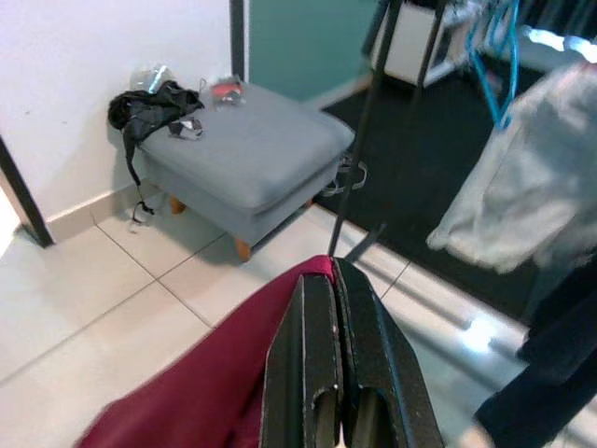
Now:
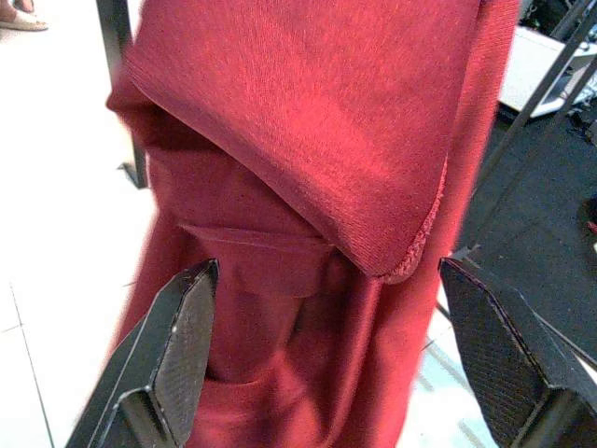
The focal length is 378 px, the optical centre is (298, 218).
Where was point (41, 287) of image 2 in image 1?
out of view
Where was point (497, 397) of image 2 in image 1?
on the gripper
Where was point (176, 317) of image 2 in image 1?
on the gripper
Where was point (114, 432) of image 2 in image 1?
on the gripper
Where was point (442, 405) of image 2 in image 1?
hidden
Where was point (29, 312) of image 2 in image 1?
out of view
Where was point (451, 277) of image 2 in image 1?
on the gripper
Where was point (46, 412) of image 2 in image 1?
out of view
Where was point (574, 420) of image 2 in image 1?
on the gripper
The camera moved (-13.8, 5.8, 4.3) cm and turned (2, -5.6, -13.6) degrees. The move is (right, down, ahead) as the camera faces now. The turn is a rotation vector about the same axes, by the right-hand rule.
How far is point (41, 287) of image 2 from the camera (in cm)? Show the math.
In image 1: out of view, so can't triangulate
Depth by eye ≈ 89.7 cm
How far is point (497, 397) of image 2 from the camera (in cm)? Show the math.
In image 1: it moves with the camera, so can't triangulate
Depth by eye ≈ 7.9 cm
